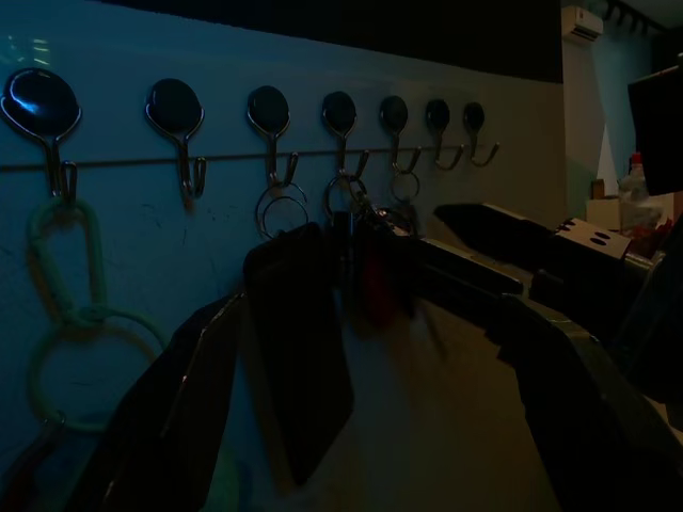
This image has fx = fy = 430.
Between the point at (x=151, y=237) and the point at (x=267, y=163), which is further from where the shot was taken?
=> The point at (x=267, y=163)
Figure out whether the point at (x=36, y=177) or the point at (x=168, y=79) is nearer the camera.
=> The point at (x=36, y=177)
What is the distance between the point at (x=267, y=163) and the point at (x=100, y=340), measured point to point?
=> 3.6 inches
